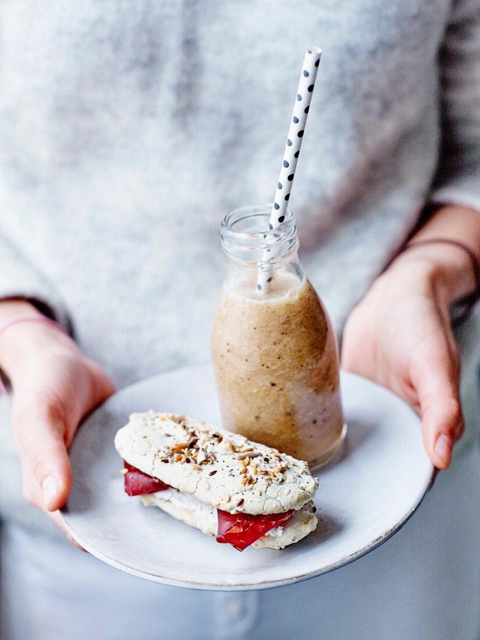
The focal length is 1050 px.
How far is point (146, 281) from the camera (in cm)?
73.4
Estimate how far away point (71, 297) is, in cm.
74.2
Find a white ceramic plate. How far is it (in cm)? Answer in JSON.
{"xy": [195, 555], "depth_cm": 53.1}
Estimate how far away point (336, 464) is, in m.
0.590
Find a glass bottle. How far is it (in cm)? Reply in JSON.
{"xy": [275, 343], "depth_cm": 56.2}
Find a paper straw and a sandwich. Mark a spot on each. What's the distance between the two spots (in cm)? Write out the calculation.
Paper straw: pixel (291, 152), depth ≈ 52.8 cm
Sandwich: pixel (216, 480), depth ≈ 53.3 cm
Offset in the image plane ≈ 17.1 cm
Depth offset = 53.3 - 52.8 = 0.5 cm
Straight-line distance = √(offset in the image plane² + depth offset²) = √(17.1² + 0.5²) = 17.1 cm
